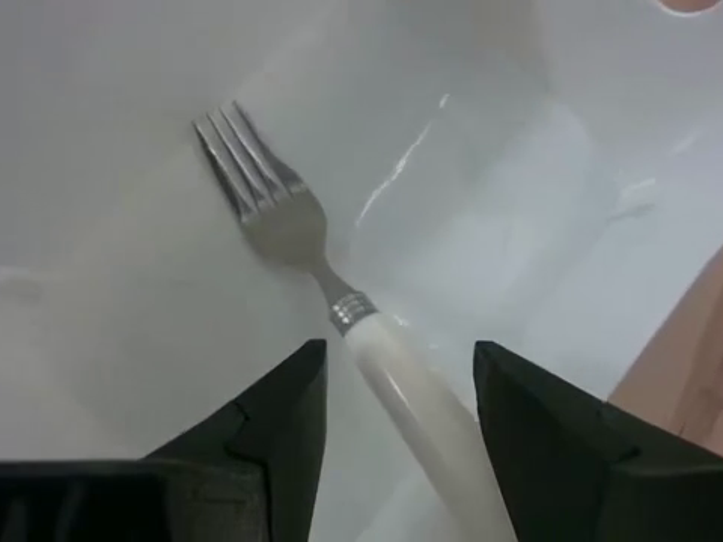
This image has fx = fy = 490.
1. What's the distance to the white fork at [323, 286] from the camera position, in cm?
15.2 cm
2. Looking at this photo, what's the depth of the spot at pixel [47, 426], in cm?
13.9 cm
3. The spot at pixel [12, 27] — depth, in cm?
13.8 cm
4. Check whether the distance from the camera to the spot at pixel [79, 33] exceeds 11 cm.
Yes
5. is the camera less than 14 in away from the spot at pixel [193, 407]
Yes
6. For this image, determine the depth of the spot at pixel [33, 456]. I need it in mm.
138 mm
